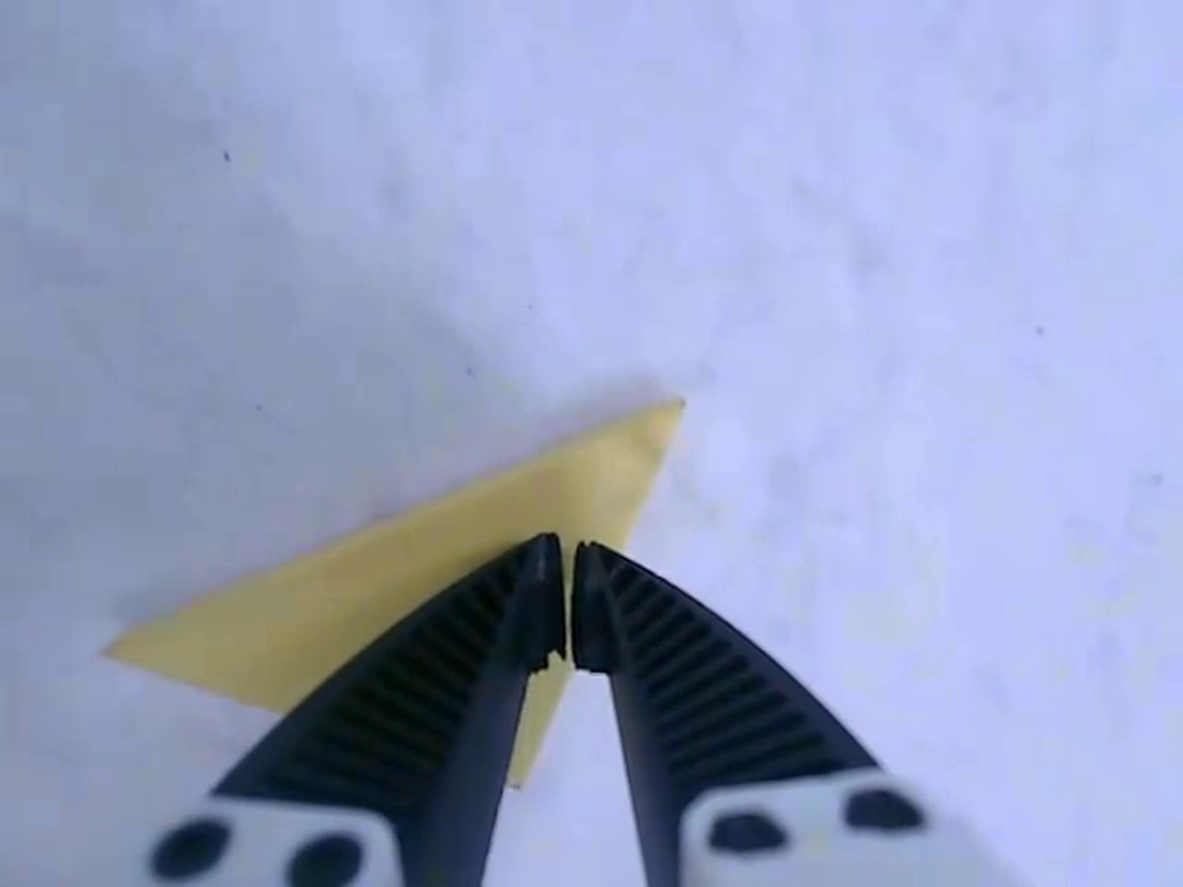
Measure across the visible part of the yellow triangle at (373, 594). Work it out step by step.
Actual span: about 8.6 cm
Edges: (184, 681), (661, 462)
Span in the image = sqrt((661 - 184)^2 + (681 - 462)^2) = 525 px
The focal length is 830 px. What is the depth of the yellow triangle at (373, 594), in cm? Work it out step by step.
Depth = focal length * actual span / span in the image = 830 * 8.6 / 525 = 13.6 cm
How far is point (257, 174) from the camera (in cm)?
12.4
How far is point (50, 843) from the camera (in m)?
0.14
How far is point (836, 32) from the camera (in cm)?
12.7
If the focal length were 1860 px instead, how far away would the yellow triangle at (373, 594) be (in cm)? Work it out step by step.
Depth = focal length * actual span / span in the image = 1860 * 8.6 / 525 = 30.5 cm
